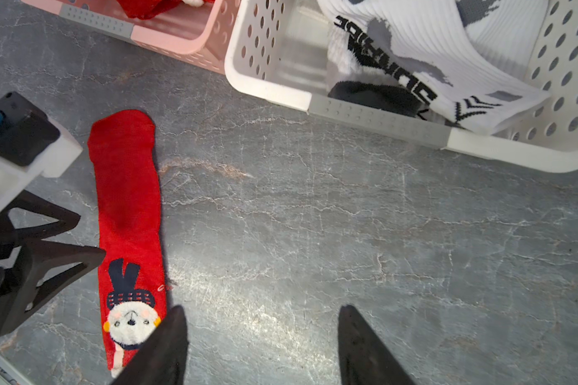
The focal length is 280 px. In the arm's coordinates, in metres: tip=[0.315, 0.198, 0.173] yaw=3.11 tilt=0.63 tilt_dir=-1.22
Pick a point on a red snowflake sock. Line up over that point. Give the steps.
Red snowflake sock: at (122, 135)
Spot straight below the gripper: (308, 247)
Offset right in the image ≈ -0.201 m
Offset up in the image ≈ 0.103 m
Image right, in the arm's axes = (cos(yaw), sin(yaw)) = (cos(3.11), sin(3.11)) = (-1.000, 0.032)
Image up, in the arm's axes = (-sin(yaw), cos(yaw)) = (-0.032, -1.000)
Move = offset right × image right + offset up × image up = -0.201 × (-1.000, 0.032) + 0.103 × (-0.032, -1.000) = (0.198, -0.109) m
New position = tip + move = (0.315, 0.198) + (0.198, -0.109) = (0.513, 0.089) m
Distance to move = √(0.198² + (-0.109)²) = 0.226 m
Lined up before moving (within 0.02 m)? 0.226 ≥ 0.02, so no
